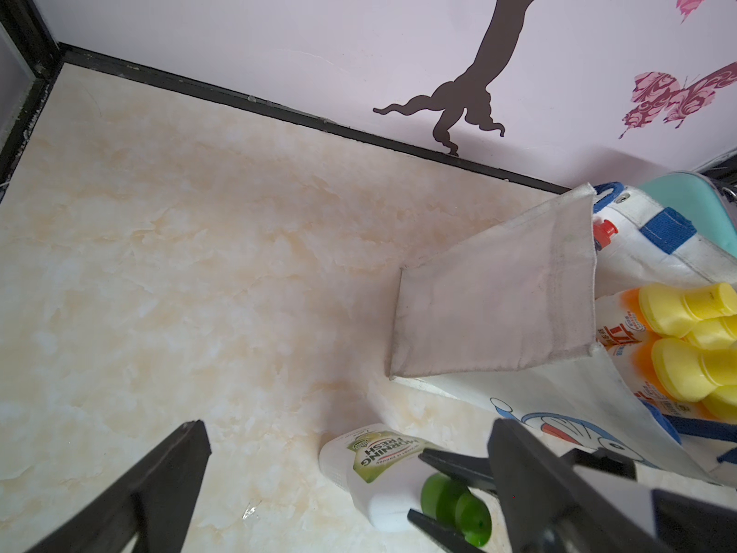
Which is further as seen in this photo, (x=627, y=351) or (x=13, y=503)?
(x=627, y=351)

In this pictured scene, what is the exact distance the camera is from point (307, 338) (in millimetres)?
377

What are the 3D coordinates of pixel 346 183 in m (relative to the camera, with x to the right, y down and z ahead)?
(-0.035, -0.134, 0.466)

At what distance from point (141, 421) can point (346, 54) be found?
0.481 m

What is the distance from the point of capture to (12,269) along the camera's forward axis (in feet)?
0.913

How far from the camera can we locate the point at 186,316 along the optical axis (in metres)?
0.330

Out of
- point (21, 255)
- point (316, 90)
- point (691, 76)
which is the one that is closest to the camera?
point (21, 255)

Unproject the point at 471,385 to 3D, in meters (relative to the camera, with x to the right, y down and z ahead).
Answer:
(0.102, 0.101, 0.323)

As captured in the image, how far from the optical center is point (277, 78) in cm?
43.9

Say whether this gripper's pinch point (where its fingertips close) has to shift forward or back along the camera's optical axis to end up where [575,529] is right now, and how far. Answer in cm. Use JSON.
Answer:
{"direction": "back", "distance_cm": 3.3}

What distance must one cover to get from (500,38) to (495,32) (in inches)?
0.48

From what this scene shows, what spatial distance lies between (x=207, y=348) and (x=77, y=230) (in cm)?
18.4

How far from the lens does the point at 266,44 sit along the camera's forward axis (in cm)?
39.5

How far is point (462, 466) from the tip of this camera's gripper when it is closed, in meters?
0.133

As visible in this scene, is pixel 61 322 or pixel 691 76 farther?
pixel 691 76

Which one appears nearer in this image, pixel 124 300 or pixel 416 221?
pixel 124 300

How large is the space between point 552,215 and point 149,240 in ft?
1.371

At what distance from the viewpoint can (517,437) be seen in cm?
8.6

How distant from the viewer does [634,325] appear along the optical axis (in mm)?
343

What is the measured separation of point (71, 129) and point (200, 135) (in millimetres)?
139

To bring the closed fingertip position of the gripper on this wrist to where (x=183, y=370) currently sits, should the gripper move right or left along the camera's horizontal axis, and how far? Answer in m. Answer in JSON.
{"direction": "left", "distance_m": 0.189}

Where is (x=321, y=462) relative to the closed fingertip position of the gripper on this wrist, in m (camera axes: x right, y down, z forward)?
(-0.044, 0.140, 0.239)

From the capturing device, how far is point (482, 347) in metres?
0.284

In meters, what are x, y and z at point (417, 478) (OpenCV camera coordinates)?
(0.033, 0.132, 0.224)

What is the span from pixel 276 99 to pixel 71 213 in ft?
1.017

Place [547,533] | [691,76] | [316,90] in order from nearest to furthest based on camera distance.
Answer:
1. [547,533]
2. [316,90]
3. [691,76]

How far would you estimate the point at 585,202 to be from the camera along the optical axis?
273mm
